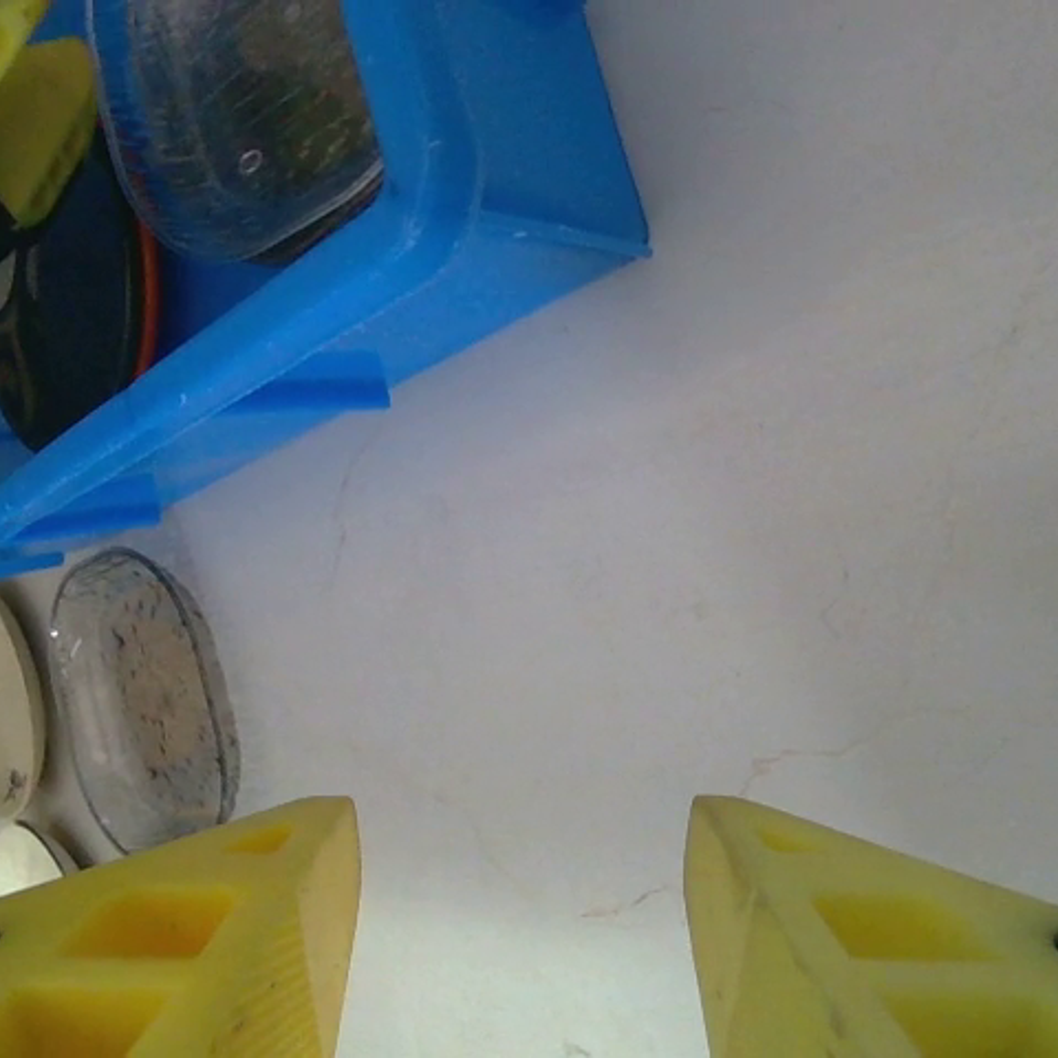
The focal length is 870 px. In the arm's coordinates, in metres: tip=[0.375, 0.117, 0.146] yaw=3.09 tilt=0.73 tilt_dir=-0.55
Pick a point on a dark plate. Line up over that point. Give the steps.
Dark plate: pixel (65, 331)
Where the gripper would land: (880, 614)
Offset right in the picture ≈ -0.330 m
Offset up in the picture ≈ 0.078 m
Picture right, in the arm's axes = (cos(yaw), sin(yaw)) = (cos(3.09), sin(3.09)) = (-0.999, 0.052)
Picture up, in the arm's axes = (-sin(yaw), cos(yaw)) = (-0.052, -0.999)
Move = offset right × picture right + offset up × picture up = -0.330 × (-0.999, 0.052) + 0.078 × (-0.052, -0.999) = (0.326, -0.095) m
New position = tip + move = (0.375, 0.117) + (0.326, -0.095) = (0.701, 0.022) m
Length of the move = √(0.326² + (-0.095)²) = 0.340 m
Lined up already (within 0.02 m)? 0.340 ≥ 0.02, so no
